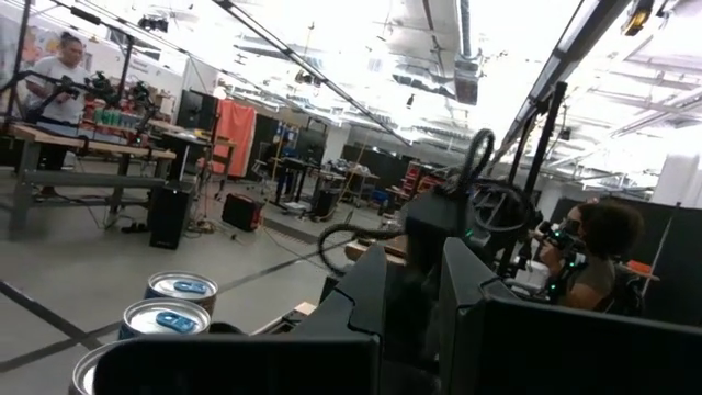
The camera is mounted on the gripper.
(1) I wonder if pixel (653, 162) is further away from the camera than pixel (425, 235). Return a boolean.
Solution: true
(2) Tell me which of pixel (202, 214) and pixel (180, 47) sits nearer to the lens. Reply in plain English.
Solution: In this photo, of pixel (202, 214) and pixel (180, 47), the one closer to the camera is pixel (202, 214).
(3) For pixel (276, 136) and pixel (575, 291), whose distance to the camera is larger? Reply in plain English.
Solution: Between pixel (276, 136) and pixel (575, 291), the one lying at greater depth is pixel (276, 136).
